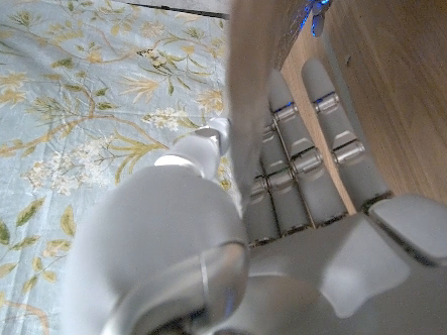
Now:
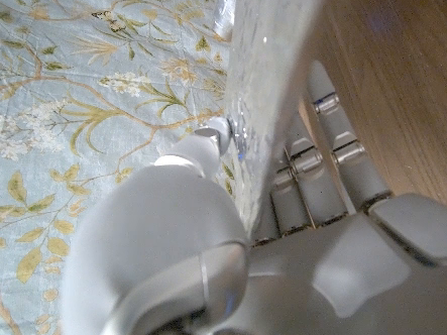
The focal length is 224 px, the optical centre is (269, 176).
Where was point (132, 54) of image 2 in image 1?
[171, 89]
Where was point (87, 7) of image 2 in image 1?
[133, 47]
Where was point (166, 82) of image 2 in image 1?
[202, 114]
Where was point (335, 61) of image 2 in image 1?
[376, 96]
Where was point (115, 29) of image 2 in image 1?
[157, 65]
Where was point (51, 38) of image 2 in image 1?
[103, 80]
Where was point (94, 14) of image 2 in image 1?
[139, 52]
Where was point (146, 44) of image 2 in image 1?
[184, 78]
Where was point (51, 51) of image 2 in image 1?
[103, 93]
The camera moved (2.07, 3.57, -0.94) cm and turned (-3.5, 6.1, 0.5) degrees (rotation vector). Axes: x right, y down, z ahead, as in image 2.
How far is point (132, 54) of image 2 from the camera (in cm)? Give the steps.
In image 1: (171, 89)
Lens distortion: small, but non-square pixels can throw off triangulation
Depth by eye ≈ 58.3 cm
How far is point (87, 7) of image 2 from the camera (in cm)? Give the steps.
In image 1: (133, 47)
Lens distortion: small, but non-square pixels can throw off triangulation
Depth by eye ≈ 60.7 cm
